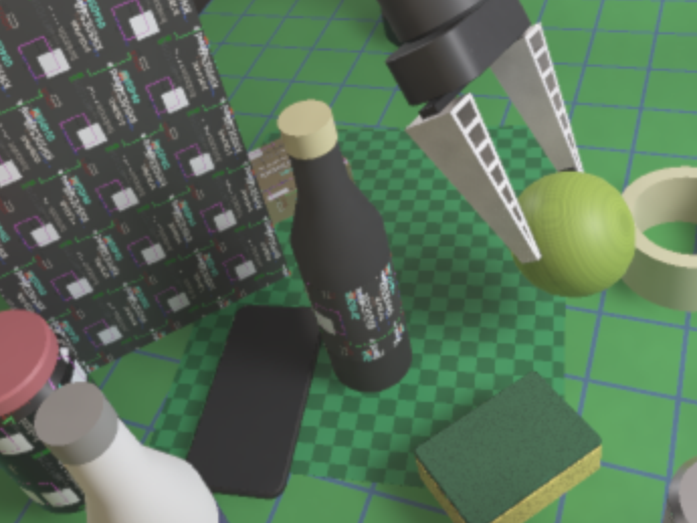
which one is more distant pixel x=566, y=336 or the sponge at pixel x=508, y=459 Pixel x=566, y=336
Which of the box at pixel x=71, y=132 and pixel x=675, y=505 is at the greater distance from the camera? The box at pixel x=71, y=132
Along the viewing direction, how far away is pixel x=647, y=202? 25 inches
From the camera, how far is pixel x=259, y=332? 25 inches
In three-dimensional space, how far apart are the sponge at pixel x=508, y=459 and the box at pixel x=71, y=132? 13 inches
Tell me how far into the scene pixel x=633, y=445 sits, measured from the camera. 21 inches
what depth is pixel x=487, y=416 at 21 inches
